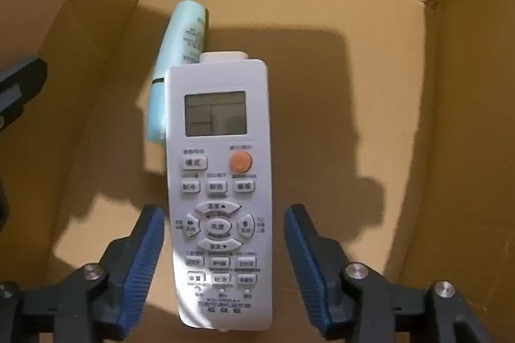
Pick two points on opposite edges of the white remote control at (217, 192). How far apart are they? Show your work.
True span ≈ 4.6 cm
Edges: (167, 194), (271, 190)
Span in the image = √((271 − 167)² + (194 − 190)²) = 104 px
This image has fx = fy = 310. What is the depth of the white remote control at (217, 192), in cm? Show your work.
Depth = focal length × true span ÷ span in the image = 310 × 4.6 ÷ 104 = 13.7 cm
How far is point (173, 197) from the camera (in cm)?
13.4
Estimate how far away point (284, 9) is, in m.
0.19
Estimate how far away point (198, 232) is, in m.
0.13
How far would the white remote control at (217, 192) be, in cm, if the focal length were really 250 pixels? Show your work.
Depth = focal length × true span ÷ span in the image = 250 × 4.6 ÷ 104 = 11.1 cm
